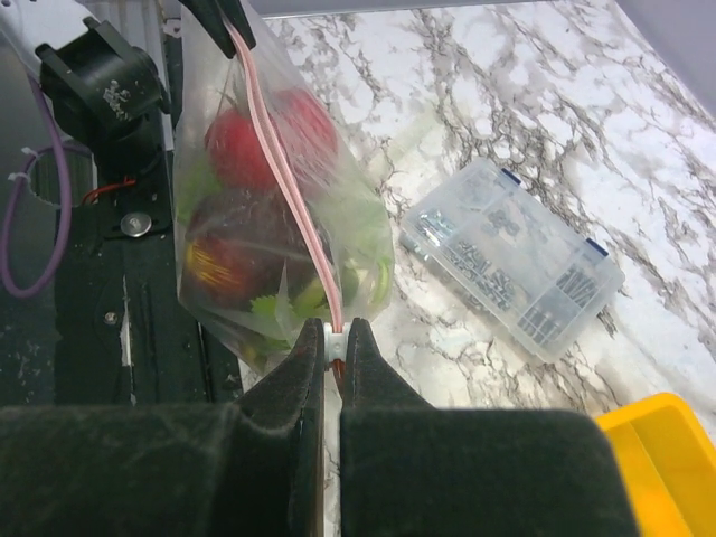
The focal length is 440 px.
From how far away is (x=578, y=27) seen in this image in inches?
27.56

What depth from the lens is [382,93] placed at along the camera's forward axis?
0.581 m

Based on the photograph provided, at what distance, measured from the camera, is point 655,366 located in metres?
0.448

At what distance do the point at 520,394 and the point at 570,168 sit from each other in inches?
12.13

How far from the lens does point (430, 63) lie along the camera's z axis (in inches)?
24.39

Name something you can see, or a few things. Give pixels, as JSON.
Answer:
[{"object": "zipper", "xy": [289, 190]}]

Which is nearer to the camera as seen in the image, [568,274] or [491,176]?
[568,274]

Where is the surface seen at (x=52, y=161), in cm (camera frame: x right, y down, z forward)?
(-33.9, -12.0, 47.6)

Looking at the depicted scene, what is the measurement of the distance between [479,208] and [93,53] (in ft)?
1.255

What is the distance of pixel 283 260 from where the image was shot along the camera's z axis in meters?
0.194

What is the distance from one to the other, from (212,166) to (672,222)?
55.6cm

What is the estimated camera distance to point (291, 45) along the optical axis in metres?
0.605

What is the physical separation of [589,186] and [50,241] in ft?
2.012

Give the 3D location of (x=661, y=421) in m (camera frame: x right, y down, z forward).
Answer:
(0.263, 0.131, 0.380)

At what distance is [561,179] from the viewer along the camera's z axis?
0.548 m

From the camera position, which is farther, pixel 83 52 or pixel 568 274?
pixel 568 274

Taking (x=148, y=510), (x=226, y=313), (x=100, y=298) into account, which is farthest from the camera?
(x=100, y=298)

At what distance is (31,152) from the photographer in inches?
18.59
